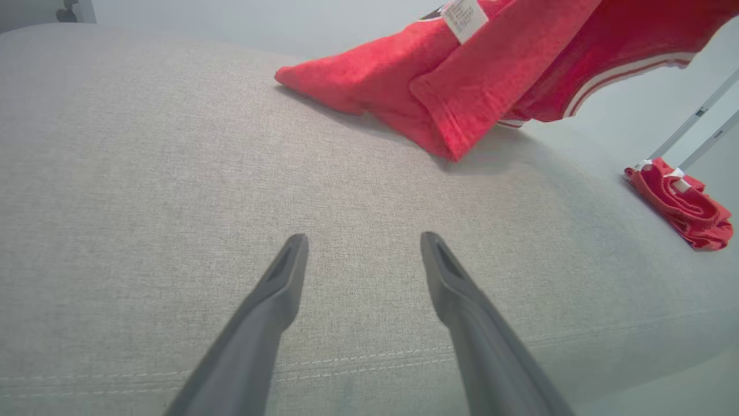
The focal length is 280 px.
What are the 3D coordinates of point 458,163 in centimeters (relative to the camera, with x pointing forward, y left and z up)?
(29.8, -9.5, 3.8)

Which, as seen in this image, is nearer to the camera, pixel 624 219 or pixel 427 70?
pixel 427 70

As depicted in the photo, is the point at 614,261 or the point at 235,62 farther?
the point at 235,62

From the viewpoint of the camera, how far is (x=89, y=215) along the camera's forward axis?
0.16 m

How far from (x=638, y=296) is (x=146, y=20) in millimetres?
948

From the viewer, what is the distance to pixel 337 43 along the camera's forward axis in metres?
0.69

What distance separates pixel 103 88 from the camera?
0.772ft

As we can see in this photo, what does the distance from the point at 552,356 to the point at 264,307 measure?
0.750 feet

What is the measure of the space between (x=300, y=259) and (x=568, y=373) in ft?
0.80

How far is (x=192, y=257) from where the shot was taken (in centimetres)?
16.1

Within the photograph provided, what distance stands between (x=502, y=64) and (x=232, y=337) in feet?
0.93

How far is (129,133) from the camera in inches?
8.05

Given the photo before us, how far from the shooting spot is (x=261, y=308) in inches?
2.82

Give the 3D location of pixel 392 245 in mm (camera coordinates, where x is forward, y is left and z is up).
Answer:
(206, -18, -33)

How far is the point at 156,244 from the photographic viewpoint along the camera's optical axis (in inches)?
6.28

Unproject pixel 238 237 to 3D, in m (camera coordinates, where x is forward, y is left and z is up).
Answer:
(0.176, 0.079, -0.023)

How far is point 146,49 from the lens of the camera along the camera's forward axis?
1.011 ft

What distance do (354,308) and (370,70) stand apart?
21.2cm

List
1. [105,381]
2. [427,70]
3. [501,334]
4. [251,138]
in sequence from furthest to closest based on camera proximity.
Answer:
[427,70] → [251,138] → [105,381] → [501,334]

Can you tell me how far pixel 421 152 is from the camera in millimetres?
291

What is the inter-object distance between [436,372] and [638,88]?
117.9cm

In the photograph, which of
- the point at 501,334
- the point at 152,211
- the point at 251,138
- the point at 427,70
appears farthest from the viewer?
the point at 427,70

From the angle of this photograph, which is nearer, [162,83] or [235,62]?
[162,83]
